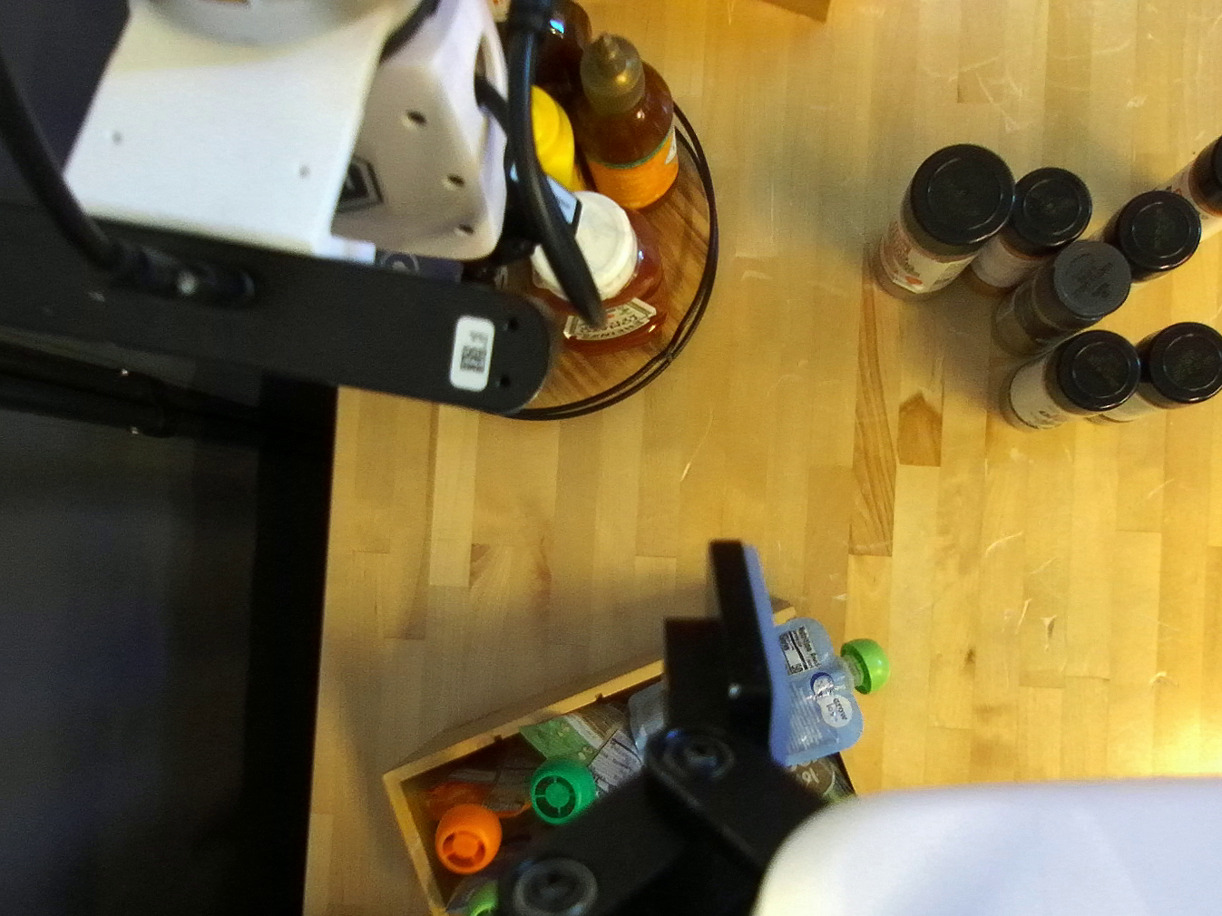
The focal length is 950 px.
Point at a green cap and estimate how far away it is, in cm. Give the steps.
Pixel: (563, 787)
Endpoints: (532, 807), (589, 770)
Span in pixels = sqrt((589 - 532)^2 + (807 - 770)^2) = 68 px
True span: about 3.5 cm
Distance = focal length * true span / span in pixels = 950 * 3.5 / 68 = 48.9 cm
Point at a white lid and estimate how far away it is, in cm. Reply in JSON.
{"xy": [606, 229], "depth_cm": 47.1}
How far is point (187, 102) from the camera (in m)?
0.227
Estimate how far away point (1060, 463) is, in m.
0.619
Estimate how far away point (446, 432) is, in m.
0.657
